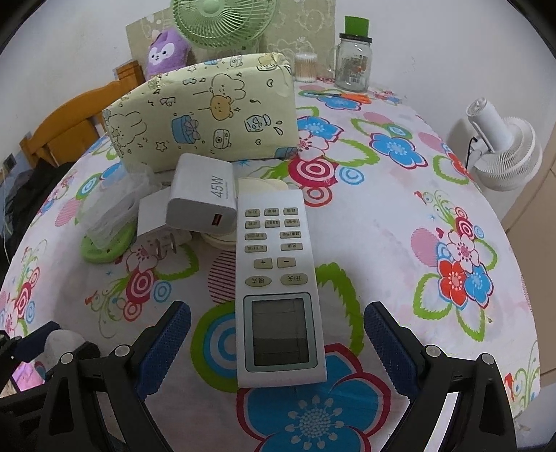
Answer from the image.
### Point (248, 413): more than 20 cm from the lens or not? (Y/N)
N.

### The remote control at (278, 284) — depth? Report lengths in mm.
113

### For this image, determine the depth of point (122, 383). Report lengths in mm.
43

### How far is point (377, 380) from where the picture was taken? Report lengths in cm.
9.5

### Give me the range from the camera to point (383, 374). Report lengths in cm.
9.7

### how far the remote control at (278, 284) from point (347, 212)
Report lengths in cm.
9.5

